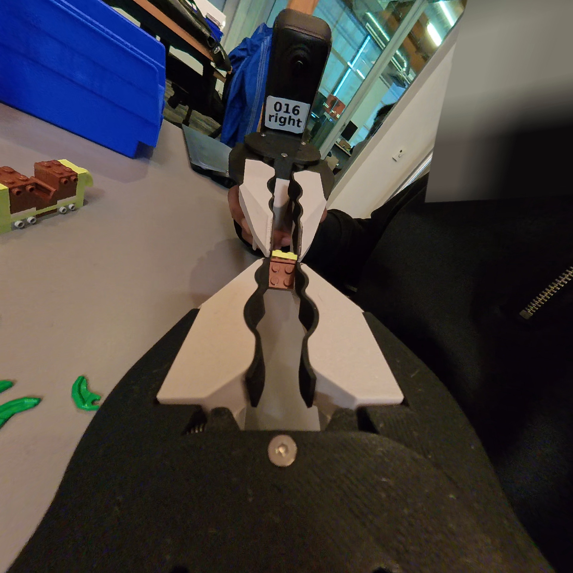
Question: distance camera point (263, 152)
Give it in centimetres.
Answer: 20.9cm

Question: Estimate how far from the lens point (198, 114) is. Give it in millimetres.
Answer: 2940mm

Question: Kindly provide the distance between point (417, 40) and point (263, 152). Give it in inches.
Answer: 203.4in

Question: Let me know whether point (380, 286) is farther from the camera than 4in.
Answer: yes

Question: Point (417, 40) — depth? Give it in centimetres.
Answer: 350.8cm

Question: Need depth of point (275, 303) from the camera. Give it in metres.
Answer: 0.260m

